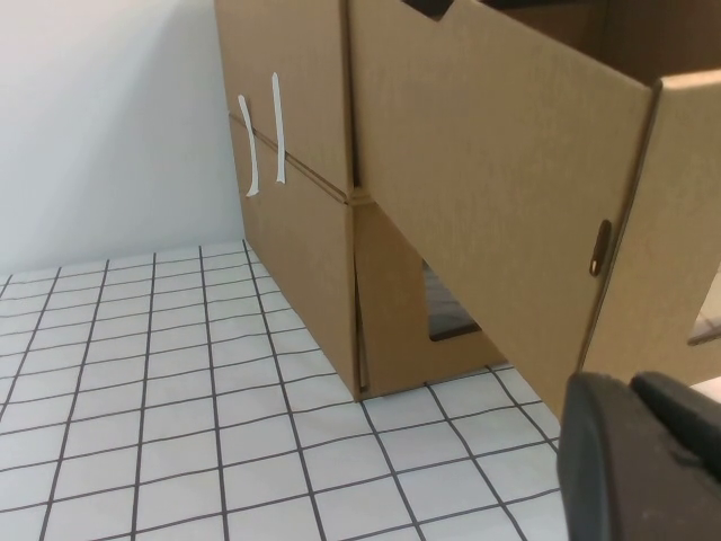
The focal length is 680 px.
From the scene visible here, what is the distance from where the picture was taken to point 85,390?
1.621 ft

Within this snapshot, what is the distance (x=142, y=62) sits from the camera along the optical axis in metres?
0.645

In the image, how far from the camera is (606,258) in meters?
0.209

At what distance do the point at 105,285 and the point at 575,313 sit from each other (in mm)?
534

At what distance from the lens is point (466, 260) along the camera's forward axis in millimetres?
294

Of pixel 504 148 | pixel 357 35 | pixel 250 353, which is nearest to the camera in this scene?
pixel 504 148

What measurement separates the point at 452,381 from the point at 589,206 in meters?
0.285

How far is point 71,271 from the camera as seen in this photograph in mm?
699

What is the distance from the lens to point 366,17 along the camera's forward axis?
12.93 inches

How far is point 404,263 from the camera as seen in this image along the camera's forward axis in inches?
16.96

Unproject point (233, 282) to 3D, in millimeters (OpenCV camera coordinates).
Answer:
(-115, 2, 654)

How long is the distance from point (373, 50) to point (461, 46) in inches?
3.33

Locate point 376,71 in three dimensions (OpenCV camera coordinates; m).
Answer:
(0.011, -0.101, 0.333)

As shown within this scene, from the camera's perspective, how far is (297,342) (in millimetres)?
540

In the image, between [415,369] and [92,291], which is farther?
[92,291]

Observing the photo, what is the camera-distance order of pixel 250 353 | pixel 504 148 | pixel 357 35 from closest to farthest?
pixel 504 148, pixel 357 35, pixel 250 353

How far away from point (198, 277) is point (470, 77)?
18.25 inches

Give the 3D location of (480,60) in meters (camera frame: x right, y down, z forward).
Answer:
(0.045, -0.078, 0.244)

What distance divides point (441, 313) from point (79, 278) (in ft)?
1.299

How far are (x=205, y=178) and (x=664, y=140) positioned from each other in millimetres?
580

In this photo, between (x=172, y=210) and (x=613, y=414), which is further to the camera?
(x=172, y=210)

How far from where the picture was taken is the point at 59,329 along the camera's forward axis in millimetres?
582

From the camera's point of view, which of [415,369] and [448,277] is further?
[415,369]
